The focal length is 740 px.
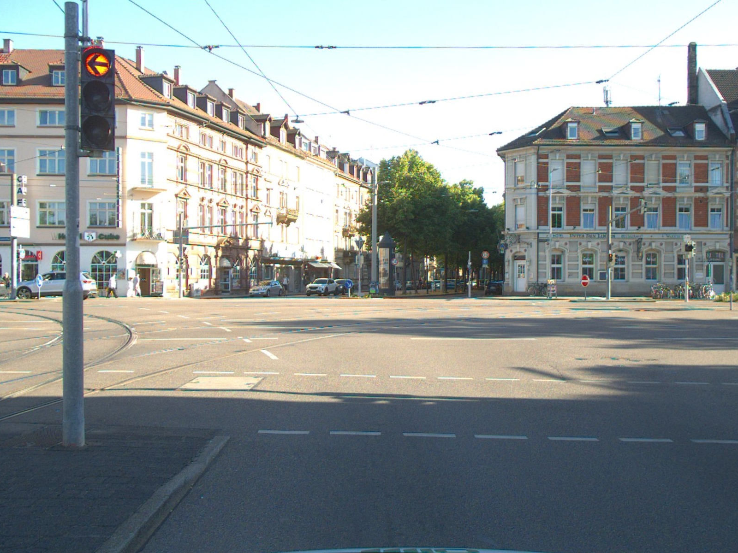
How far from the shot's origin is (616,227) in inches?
2279

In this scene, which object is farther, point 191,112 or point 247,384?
point 191,112

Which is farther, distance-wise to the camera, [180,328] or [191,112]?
[191,112]

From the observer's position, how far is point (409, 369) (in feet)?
37.5

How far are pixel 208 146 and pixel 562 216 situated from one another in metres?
31.3

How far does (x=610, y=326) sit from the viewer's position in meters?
21.1

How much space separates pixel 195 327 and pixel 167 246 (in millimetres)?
41937

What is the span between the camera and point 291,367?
11448mm

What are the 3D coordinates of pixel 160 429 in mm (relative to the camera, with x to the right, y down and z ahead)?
(-1926, 1348, 6926)

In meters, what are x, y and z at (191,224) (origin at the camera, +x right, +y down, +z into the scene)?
(-14.96, -4.16, 63.07)

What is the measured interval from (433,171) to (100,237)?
99.8 feet

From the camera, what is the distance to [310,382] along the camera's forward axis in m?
9.94

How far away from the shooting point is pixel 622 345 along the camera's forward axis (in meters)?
15.7

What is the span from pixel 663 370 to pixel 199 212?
56.4 meters

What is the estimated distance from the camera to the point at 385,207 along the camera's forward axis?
68789mm

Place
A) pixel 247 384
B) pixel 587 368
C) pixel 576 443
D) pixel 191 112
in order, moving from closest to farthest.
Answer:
pixel 576 443
pixel 247 384
pixel 587 368
pixel 191 112

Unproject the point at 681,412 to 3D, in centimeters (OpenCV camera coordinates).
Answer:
(357, 148, 848)

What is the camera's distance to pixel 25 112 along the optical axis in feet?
188

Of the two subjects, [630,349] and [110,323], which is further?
[110,323]

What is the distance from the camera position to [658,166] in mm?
57825

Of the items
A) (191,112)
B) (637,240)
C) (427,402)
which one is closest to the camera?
(427,402)

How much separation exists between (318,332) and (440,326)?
12.0 ft

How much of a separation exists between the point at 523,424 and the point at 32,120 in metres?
58.3
